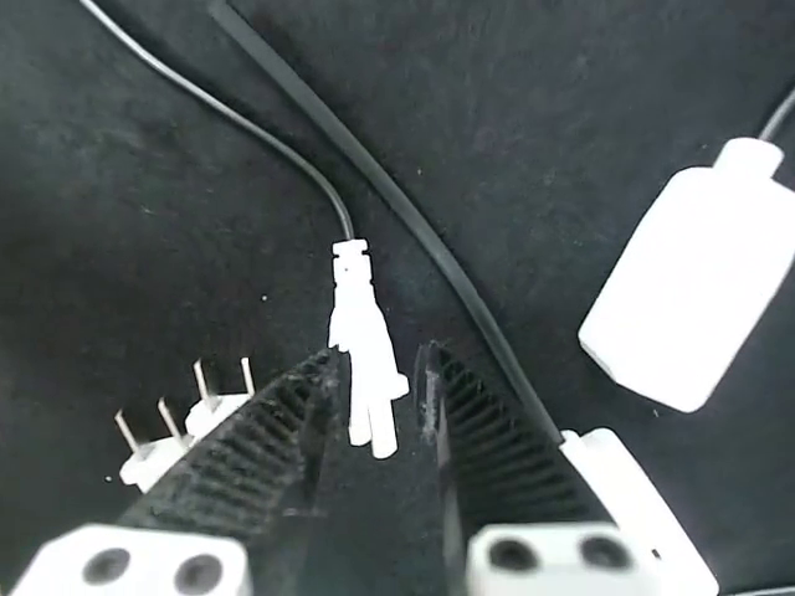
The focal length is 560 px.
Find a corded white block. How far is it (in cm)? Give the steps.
Location: (690, 299)
Edge pixels: (629, 389), (774, 146)
Span in the image = sqrt((774 - 629)^2 + (389 - 146)^2) = 283 px
Real span ≈ 5.9 cm
Depth = focal length * real span / span in the image = 560 * 5.9 / 283 = 11.7 cm
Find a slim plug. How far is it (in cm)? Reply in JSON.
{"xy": [363, 328], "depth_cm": 12.6}
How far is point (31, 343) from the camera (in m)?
0.15
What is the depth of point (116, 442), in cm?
16.2
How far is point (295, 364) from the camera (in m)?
0.15
